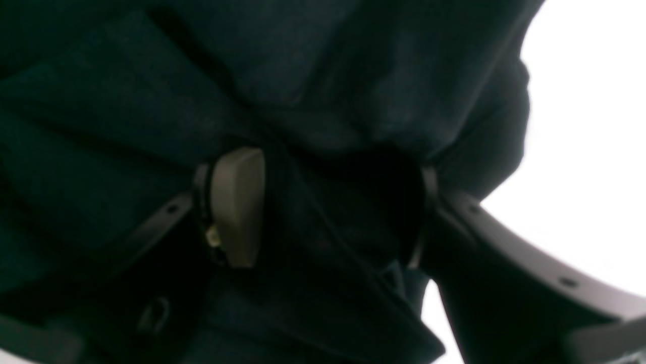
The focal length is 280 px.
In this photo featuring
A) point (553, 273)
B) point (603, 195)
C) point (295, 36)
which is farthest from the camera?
point (603, 195)

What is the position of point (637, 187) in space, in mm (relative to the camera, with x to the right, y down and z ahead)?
(156, 2, 135)

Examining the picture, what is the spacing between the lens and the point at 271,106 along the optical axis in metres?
0.104

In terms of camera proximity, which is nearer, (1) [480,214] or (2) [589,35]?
(1) [480,214]

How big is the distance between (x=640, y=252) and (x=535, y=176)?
0.234ft

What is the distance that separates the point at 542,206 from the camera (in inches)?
5.46

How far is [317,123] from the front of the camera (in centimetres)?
10.2

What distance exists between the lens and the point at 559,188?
13.7 cm

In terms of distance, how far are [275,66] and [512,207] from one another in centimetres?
13.2

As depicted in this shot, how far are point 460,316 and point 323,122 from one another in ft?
0.245

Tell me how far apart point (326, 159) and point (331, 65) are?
0.034m

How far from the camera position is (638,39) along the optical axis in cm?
12.5

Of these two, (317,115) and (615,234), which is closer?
(317,115)

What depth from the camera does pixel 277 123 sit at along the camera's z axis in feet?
0.340

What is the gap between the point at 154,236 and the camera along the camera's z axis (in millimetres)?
69

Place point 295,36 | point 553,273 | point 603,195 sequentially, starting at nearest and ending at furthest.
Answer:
point 553,273, point 295,36, point 603,195

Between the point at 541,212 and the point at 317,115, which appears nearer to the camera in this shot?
the point at 317,115

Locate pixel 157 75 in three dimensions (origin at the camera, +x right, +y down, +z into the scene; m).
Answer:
(-0.063, -0.041, 0.105)

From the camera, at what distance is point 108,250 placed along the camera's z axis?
0.063 m

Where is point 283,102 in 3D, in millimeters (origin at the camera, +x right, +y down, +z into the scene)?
(-15, -30, 104)

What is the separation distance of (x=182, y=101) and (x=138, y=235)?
57mm

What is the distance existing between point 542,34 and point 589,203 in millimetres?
86

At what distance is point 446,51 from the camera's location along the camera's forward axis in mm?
93
